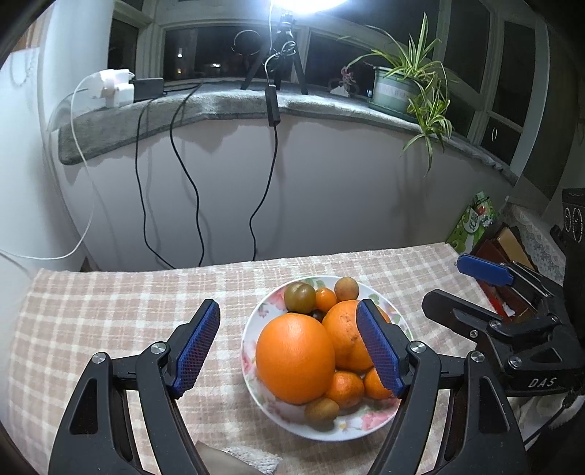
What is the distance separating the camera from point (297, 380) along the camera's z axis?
0.456ft

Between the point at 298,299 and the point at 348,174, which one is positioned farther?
the point at 348,174

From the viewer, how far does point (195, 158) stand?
349 millimetres

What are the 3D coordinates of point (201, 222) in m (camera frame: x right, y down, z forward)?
(-0.181, -0.042, 0.444)

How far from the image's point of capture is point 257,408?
166 mm

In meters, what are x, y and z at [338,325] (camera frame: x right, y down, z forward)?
(0.044, 0.072, 0.184)

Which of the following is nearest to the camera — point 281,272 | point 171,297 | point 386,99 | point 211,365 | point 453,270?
point 211,365

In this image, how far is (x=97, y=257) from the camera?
1.355ft

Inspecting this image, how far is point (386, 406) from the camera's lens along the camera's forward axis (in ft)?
0.50

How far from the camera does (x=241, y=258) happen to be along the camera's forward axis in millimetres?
544

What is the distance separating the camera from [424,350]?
6.8 centimetres

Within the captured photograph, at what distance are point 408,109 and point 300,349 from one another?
17.35 inches

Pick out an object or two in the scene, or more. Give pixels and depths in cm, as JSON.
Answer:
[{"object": "floral plate", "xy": [252, 329], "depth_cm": 19.9}, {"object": "tabletop", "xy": [109, 311], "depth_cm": 20.3}]

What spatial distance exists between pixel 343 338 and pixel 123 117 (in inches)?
17.04

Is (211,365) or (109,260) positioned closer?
(211,365)

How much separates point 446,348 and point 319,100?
44.6 centimetres

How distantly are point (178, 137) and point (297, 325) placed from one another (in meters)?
0.34

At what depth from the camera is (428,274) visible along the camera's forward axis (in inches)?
12.89
